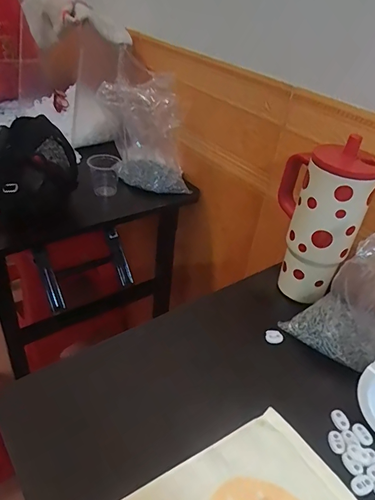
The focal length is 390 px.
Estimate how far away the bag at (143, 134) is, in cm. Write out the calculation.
Opposite edges: (155, 74), (173, 194)
Physical span ≈ 24.2 cm
Span in pixels = √((173 − 155)² + (194 − 74)²) = 121 px
Distance = focal length × physical span / span in pixels = 390 × 24.2 / 121 = 78.0 cm
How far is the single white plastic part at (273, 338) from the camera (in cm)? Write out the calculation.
Opposite edges: (264, 337), (283, 337)
Physical span ≈ 2.4 cm
Span in pixels = 283 − 264 = 19 px
Distance = focal length × physical span / span in pixels = 390 × 2.4 / 19 = 49.3 cm
